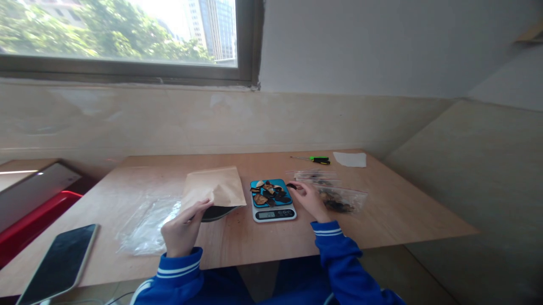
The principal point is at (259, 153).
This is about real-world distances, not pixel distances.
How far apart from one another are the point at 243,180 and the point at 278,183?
0.472 feet

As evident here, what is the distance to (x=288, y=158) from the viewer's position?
2.219ft

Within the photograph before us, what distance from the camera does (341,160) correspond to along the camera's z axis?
677 mm

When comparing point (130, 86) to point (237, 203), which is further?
point (130, 86)

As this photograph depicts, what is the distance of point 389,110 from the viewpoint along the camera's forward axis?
603mm

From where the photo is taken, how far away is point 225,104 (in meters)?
0.499

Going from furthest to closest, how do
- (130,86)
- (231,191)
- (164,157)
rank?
(164,157), (130,86), (231,191)

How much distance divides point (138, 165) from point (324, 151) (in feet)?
2.967

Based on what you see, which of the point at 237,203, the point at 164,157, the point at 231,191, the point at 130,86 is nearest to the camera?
the point at 237,203

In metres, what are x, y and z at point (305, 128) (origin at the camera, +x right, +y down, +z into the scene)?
(0.212, -0.154, 0.619)

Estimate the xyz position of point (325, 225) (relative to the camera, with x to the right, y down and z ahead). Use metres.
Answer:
(0.156, 0.225, 0.318)

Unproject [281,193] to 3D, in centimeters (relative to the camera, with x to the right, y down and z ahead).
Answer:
(7.6, 18.1, 45.5)

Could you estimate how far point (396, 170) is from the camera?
0.754m

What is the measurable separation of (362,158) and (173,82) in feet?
2.964

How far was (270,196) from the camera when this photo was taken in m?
0.443

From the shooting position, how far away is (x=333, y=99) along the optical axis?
0.534 m

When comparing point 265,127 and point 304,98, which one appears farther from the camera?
point 265,127

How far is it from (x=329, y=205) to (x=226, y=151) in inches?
20.25

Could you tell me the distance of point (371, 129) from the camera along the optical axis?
2.187ft

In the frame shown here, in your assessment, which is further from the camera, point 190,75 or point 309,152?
point 309,152

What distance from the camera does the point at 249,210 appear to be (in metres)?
0.433

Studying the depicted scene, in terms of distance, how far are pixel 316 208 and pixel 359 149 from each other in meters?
0.618

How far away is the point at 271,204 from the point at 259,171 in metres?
0.206
